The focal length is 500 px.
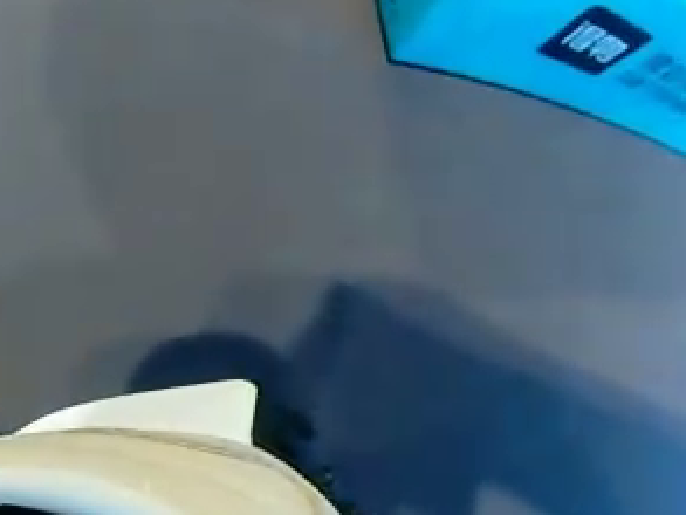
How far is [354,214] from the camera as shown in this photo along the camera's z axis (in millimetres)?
242

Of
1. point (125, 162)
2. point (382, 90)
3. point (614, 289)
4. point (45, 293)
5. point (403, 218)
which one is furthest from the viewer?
point (614, 289)

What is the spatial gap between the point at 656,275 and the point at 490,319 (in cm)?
17.5

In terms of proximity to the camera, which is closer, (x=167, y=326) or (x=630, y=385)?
(x=167, y=326)

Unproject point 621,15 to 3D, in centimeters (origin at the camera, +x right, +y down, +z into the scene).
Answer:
(15.0, -14.9, 22.5)

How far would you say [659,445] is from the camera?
27.8 cm

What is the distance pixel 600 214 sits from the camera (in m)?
0.312

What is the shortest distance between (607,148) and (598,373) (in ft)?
0.587

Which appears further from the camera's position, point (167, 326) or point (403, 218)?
point (403, 218)

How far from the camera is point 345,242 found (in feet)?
0.775

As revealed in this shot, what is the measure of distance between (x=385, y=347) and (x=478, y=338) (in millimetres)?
54

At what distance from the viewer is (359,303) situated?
9.04 inches

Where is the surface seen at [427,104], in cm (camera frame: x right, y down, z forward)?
(4.8, -9.3, 28.1)

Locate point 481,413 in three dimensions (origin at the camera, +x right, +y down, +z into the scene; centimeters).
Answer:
(7.1, 7.8, 23.5)

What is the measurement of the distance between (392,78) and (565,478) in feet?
0.834

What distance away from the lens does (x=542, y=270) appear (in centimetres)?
27.6

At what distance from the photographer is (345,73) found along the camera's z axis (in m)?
0.268

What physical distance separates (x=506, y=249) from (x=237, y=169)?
15.2cm

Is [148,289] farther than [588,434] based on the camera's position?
No

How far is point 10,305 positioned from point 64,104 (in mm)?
101

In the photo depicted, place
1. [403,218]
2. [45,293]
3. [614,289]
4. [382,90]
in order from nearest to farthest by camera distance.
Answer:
[45,293], [403,218], [382,90], [614,289]

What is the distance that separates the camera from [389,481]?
0.683 ft

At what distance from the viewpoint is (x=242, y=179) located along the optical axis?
8.98 inches
